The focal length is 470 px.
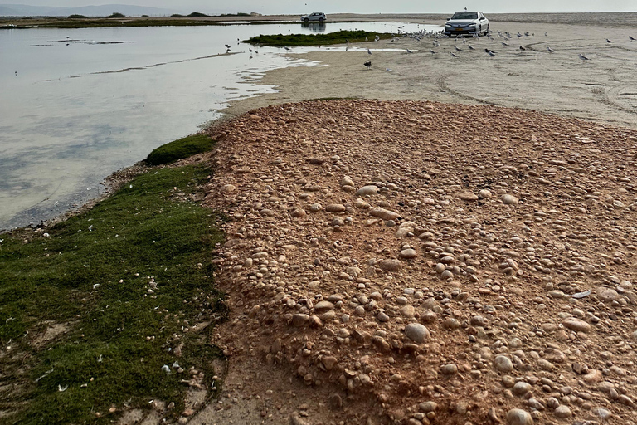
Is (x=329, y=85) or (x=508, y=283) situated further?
(x=329, y=85)

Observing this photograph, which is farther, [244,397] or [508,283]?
[508,283]

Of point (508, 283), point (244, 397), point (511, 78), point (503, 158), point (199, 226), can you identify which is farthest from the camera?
point (511, 78)

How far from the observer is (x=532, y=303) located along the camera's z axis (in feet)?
15.5

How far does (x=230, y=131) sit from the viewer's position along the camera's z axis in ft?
35.9

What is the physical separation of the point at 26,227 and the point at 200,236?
354 centimetres

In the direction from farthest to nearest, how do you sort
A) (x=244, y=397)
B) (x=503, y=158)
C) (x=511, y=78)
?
(x=511, y=78) > (x=503, y=158) > (x=244, y=397)

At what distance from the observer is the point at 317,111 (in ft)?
38.2

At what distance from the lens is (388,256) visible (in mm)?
5664

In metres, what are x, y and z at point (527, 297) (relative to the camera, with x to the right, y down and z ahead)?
(2.16, 0.88, 4.82)

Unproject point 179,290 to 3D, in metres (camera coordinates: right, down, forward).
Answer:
(-1.65, 0.92, 5.55)

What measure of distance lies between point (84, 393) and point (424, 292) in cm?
338

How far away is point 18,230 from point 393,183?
6.27 metres

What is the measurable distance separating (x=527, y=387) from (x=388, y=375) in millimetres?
1096

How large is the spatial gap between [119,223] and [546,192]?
6.69 metres

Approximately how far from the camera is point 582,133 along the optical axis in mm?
9641

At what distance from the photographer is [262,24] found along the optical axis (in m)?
75.0

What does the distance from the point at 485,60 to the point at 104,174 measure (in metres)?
20.0

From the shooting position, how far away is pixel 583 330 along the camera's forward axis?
172 inches

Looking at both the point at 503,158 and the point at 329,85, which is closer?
the point at 503,158

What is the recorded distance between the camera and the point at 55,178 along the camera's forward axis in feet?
32.8

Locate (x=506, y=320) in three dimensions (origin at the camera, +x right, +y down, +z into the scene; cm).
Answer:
(180, 104, 449)

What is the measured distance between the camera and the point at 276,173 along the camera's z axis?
8.29 m
